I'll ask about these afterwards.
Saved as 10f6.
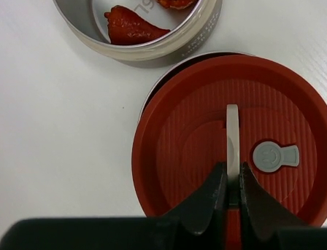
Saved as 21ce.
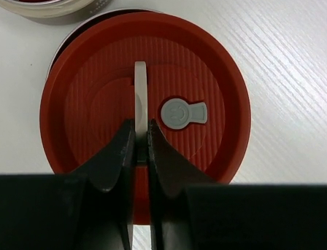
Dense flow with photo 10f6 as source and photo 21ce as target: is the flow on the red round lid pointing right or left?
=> Left.
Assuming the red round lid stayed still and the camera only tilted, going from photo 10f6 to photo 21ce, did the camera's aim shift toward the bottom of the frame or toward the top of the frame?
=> Toward the bottom of the frame.
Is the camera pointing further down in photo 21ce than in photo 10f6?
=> Yes.
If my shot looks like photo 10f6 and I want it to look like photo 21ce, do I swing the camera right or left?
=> Right.
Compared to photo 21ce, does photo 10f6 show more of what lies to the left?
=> Yes.
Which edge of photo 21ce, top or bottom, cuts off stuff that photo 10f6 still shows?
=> Top.
